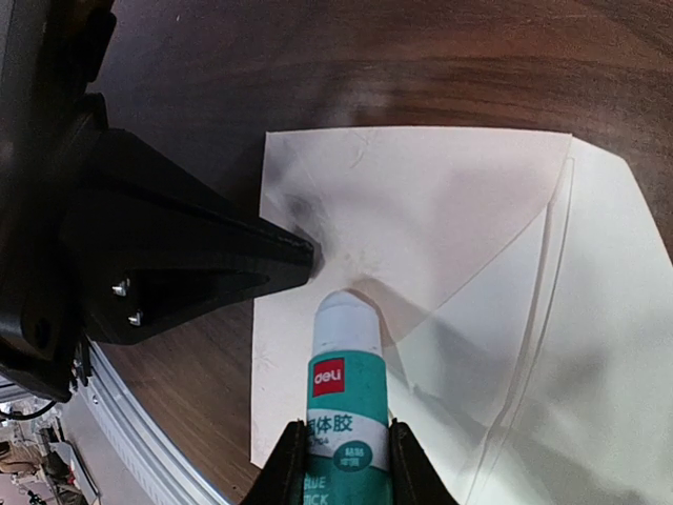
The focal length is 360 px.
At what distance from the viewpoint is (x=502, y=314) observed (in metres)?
0.094

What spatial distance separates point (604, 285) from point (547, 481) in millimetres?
65

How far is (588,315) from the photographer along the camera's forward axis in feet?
0.261

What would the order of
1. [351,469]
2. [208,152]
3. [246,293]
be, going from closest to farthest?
[351,469]
[246,293]
[208,152]

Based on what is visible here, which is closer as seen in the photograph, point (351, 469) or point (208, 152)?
point (351, 469)

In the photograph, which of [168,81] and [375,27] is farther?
[168,81]

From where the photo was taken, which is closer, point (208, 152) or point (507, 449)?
point (507, 449)

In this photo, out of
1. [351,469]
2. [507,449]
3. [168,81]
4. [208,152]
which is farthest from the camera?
[168,81]

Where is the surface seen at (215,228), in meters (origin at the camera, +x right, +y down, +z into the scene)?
(-0.036, -0.006, 0.099)

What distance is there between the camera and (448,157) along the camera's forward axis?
10.0 cm

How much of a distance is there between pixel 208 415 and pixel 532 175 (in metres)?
0.196

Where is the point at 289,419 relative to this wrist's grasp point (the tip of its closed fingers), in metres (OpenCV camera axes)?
(-0.024, 0.019, 0.051)

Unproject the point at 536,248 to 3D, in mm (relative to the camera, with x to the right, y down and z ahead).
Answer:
(53, 0, 87)

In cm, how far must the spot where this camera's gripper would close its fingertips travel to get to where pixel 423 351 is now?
3.7

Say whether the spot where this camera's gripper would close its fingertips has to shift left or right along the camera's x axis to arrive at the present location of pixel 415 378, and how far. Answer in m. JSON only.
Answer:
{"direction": "right", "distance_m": 0.023}

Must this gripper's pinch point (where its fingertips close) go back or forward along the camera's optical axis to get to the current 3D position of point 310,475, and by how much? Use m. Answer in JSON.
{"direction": "back", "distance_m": 0.026}

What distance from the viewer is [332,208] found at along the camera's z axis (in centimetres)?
12.4

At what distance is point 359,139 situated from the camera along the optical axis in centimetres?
11.6

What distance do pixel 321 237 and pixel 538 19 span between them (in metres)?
0.104

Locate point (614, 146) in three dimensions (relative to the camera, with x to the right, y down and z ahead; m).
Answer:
(0.073, -0.028, 0.074)

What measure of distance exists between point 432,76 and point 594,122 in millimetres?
51

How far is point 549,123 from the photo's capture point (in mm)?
84

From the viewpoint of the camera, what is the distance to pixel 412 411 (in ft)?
0.363

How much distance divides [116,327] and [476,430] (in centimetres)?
12.5

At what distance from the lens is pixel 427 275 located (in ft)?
0.349

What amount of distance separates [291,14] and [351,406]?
5.89 inches

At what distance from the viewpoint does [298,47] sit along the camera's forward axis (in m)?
0.129
